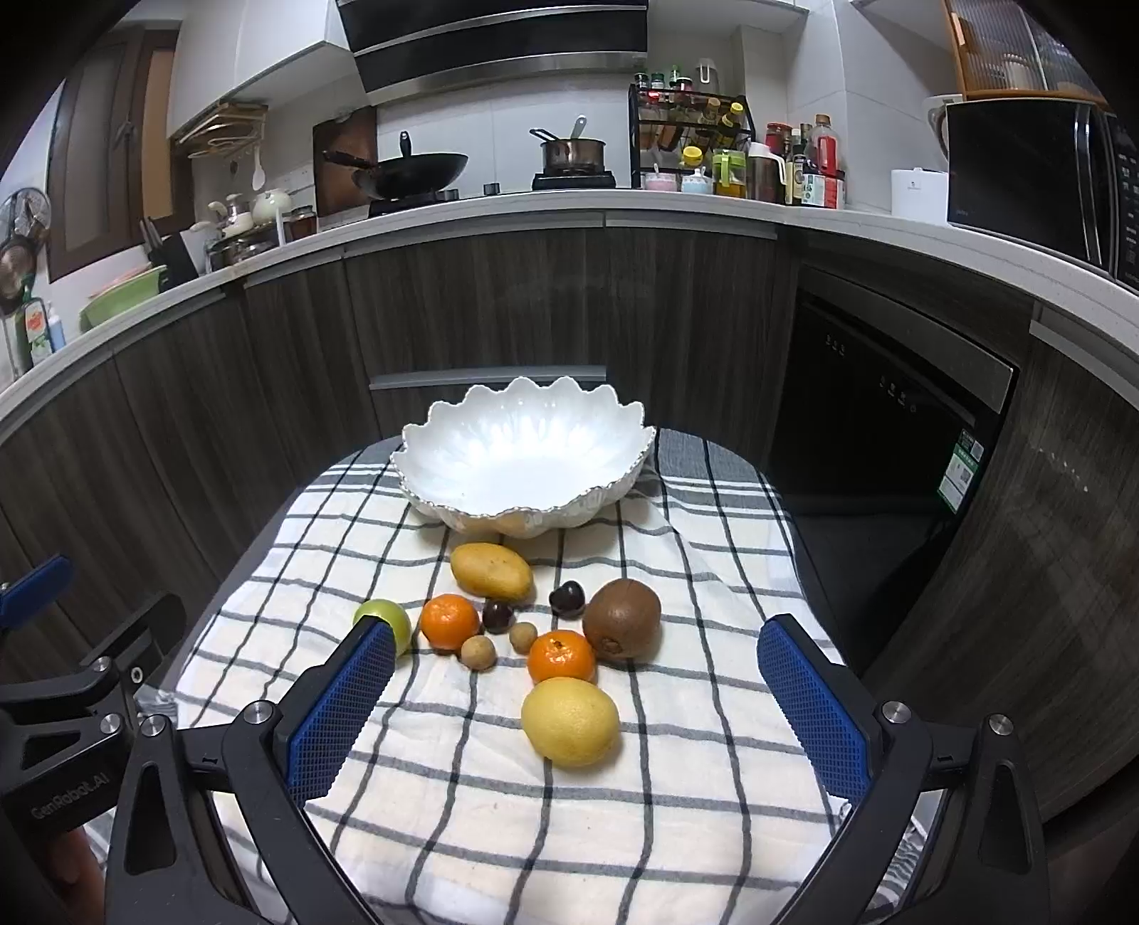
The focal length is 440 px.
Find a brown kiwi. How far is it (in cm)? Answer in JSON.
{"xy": [623, 615], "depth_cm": 29.3}
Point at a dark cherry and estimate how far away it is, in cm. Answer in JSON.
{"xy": [567, 602], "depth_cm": 34.3}
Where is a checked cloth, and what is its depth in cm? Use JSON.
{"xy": [705, 820], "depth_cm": 20.3}
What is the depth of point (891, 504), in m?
0.490
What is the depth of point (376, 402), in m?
1.013
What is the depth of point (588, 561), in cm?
40.3
